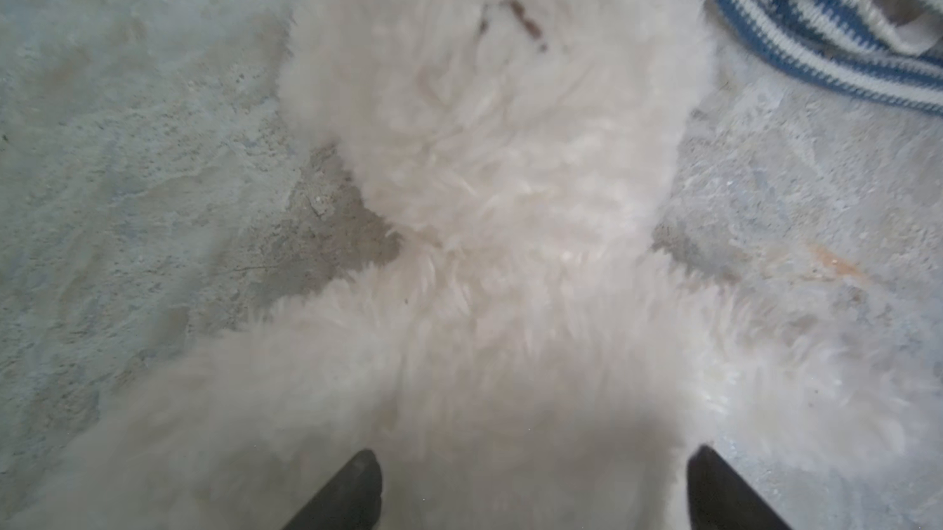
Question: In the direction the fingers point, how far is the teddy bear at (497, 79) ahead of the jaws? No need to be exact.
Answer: 4cm

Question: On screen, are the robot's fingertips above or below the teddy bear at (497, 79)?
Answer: below

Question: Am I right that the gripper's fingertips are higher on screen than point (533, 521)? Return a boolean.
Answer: true

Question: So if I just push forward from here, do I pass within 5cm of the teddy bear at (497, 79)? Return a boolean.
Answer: false

